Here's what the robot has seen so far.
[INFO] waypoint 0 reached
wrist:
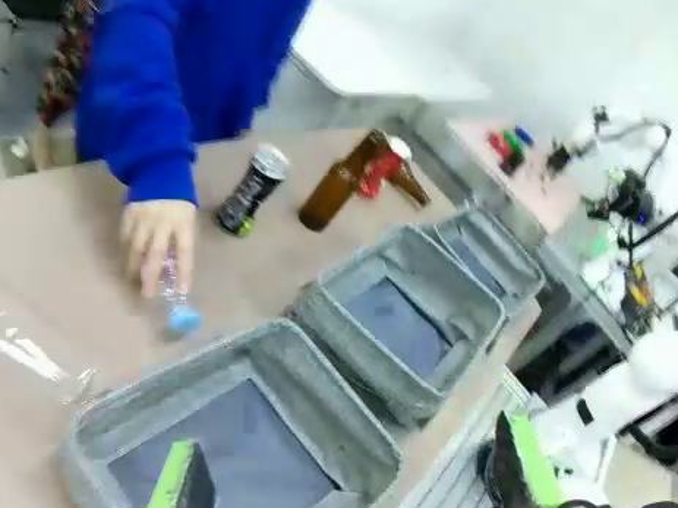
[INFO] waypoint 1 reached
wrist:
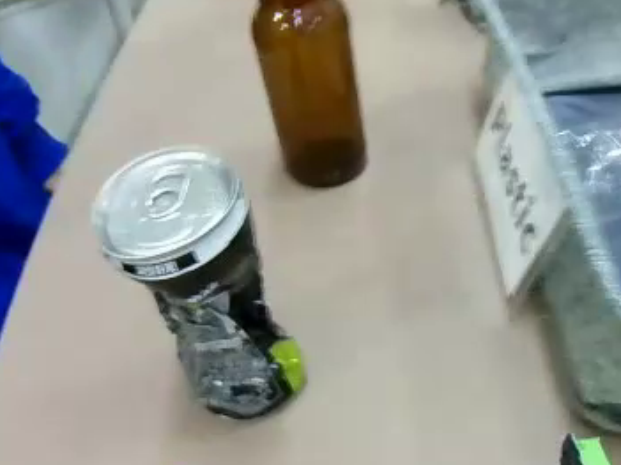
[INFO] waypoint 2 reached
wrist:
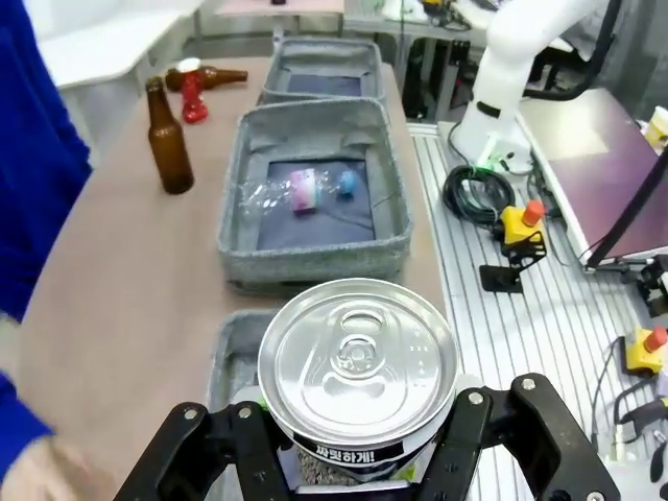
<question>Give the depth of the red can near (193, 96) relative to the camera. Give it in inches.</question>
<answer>25.5 inches</answer>
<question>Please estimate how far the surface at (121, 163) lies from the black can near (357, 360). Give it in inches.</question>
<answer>26.6 inches</answer>
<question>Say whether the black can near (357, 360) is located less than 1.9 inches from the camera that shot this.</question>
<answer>no</answer>
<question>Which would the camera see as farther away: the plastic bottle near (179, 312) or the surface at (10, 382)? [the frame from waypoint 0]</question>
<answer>the plastic bottle near (179, 312)</answer>
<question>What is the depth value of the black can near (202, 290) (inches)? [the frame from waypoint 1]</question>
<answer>8.6 inches</answer>
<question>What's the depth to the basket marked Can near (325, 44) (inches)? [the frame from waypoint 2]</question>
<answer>30.6 inches</answer>
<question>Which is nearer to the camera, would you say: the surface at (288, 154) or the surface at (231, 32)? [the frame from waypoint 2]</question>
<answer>the surface at (288, 154)</answer>
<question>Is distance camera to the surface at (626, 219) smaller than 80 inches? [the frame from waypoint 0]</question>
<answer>yes</answer>
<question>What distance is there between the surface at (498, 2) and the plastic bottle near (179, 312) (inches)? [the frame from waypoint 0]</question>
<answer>137.6 inches</answer>
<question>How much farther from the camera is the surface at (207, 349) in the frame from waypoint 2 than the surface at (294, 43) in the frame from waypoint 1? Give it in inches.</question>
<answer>3.7 inches</answer>
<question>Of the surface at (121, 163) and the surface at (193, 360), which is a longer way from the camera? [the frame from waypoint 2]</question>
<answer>the surface at (121, 163)</answer>
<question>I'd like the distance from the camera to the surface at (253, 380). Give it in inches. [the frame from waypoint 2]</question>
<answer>15.2 inches</answer>
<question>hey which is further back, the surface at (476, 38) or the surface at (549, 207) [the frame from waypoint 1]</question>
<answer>the surface at (476, 38)</answer>
